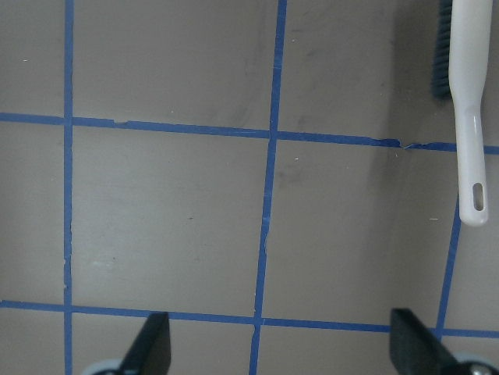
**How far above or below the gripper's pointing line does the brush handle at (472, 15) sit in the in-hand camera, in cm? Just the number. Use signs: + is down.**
-21.3

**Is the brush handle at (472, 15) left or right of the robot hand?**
right

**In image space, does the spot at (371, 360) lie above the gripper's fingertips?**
no

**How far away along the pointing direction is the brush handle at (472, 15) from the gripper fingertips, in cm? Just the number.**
22.0

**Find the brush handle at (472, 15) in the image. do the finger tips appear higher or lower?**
lower

